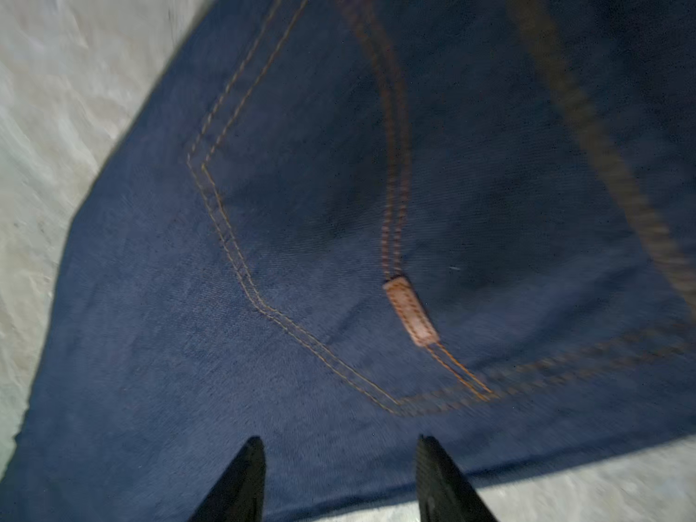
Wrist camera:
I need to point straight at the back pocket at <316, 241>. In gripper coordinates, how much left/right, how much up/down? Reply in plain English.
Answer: The alignment correction needed for the back pocket at <316, 241> in the end effector's frame is 0.8 cm left and 3.7 cm up.
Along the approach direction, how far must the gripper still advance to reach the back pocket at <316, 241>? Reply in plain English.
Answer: In the pointing direction, the distance still to close between the jaws and the back pocket at <316, 241> is 7.5 cm.
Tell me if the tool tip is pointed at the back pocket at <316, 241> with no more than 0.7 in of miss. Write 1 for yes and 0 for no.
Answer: 0
